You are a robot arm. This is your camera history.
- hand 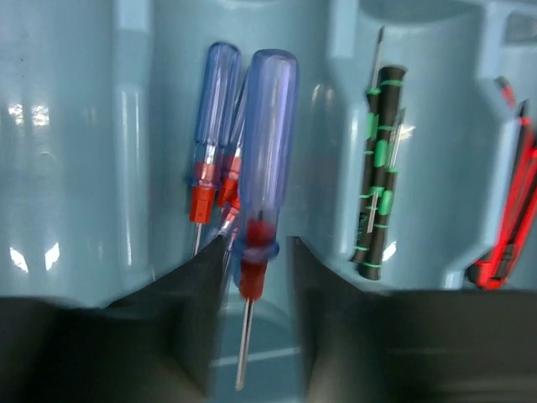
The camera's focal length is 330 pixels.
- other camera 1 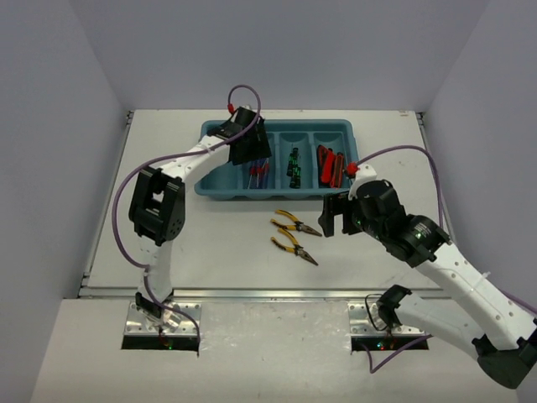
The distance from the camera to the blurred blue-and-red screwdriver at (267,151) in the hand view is 12.2 cm.
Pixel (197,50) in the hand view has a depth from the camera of 21.1 cm.
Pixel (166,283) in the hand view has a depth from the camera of 8.9 cm.
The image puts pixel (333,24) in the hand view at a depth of 19.7 cm.
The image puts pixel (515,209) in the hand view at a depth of 28.4 cm.
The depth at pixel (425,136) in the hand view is 27.1 cm.
